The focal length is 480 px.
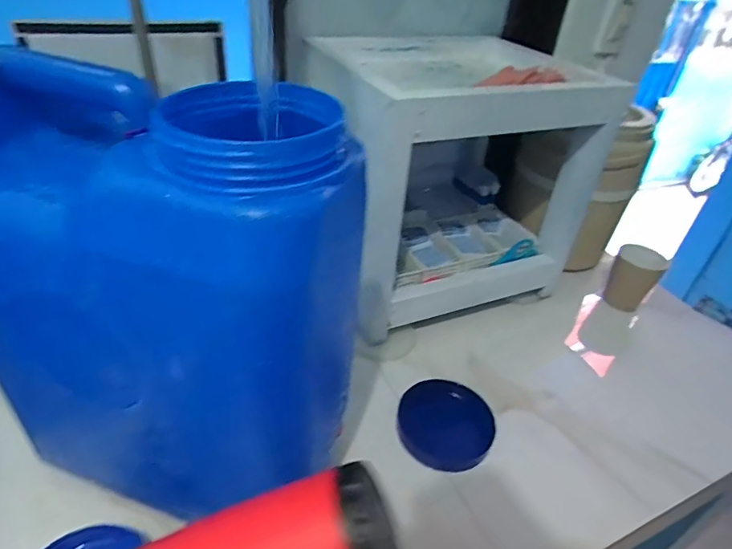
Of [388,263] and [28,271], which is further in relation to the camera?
[388,263]

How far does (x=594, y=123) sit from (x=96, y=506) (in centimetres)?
73.4

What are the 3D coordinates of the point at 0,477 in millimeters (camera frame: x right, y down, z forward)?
(-386, 215, 504)

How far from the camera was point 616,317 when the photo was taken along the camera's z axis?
88.1 cm

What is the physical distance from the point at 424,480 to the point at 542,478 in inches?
5.35

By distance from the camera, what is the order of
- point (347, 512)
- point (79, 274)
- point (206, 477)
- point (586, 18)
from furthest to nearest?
point (586, 18)
point (206, 477)
point (79, 274)
point (347, 512)

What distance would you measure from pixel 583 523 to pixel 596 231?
0.522m

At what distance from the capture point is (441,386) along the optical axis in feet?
2.094

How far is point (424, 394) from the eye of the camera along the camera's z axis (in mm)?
630

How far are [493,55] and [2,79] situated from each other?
670 millimetres

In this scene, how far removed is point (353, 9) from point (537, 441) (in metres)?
0.724

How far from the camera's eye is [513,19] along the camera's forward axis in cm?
82.8

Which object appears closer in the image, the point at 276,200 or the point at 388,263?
the point at 276,200

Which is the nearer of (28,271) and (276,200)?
(276,200)

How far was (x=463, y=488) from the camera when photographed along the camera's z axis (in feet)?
1.766

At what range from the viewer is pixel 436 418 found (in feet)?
1.985

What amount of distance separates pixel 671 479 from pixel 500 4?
30.55 inches

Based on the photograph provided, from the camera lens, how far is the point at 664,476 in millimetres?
624

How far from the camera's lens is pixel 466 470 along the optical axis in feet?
1.819

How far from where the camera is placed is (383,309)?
0.656 m

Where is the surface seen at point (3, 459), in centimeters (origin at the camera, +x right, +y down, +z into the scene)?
(-39.3, 20.0, 51.7)

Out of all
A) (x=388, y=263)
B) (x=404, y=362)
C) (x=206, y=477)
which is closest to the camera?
(x=206, y=477)

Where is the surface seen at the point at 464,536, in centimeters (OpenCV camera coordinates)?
(10.5, 28.1, 51.1)
